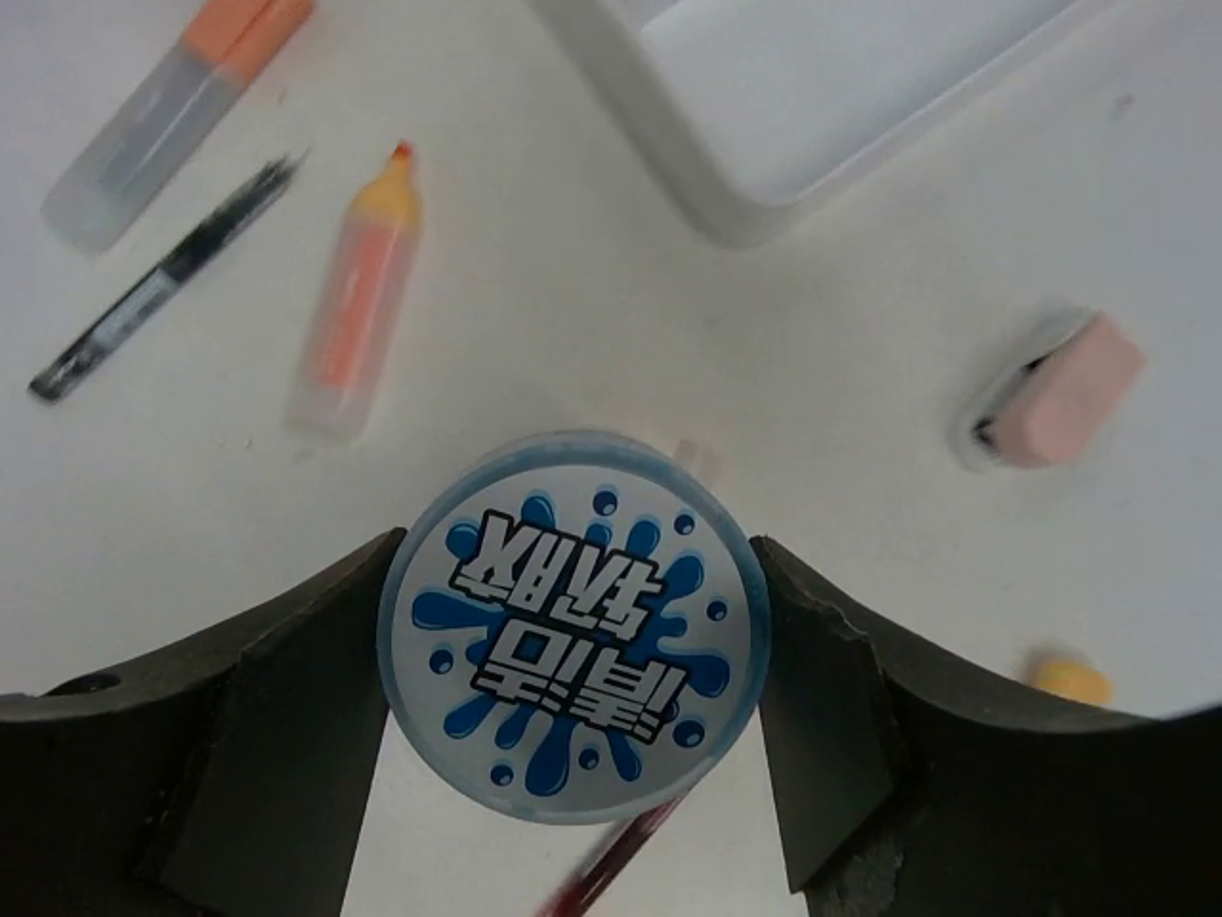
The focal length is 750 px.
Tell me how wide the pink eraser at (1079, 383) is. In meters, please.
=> 0.03 m
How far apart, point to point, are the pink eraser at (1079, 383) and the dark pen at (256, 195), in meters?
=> 0.28 m
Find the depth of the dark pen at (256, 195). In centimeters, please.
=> 25 cm
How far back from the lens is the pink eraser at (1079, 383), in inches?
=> 9 in
